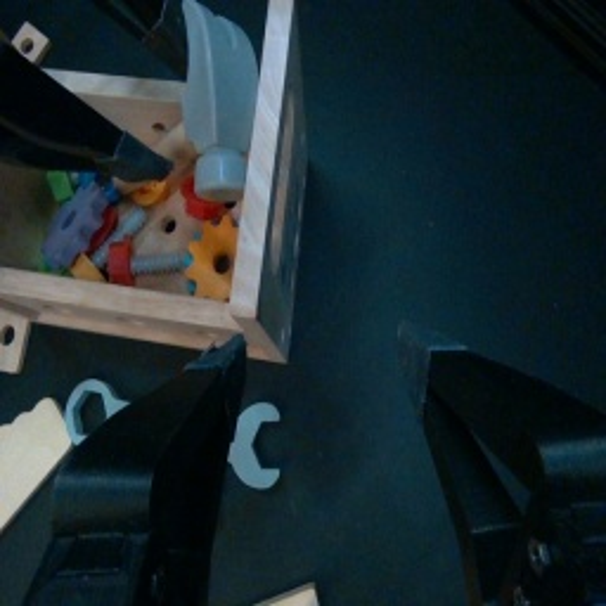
How much distance separates the camera from the surface at (102, 387)? Report lengths in inches. Use a full sentence. Answer: The surface at (102, 387) has a depth from the camera of 11.0 inches.
Can you measure the surface at (100, 24) to the surface at (20, 372)? Report lengths in inches. Use a full sentence. Answer: Taking depth into account, the surface at (100, 24) and the surface at (20, 372) are 9.8 inches apart.
Checking: how far is the surface at (327, 34) from my camera right now? Report lengths in inches. Use a full sentence. Answer: Looking through the camera, the surface at (327, 34) is about 13.1 inches away.
Please give distance of the surface at (327, 34) from the surface at (517, 268). Report lengths in inches. Use a full sentence. Answer: The real-world distance between the surface at (327, 34) and the surface at (517, 268) is approximately 8.7 inches.
Which one's nearer, the surface at (100, 24) or the surface at (517, 268)? Use a full sentence. Answer: For the surface at (100, 24) versus the surface at (517, 268), closer to the camera is the surface at (517, 268).
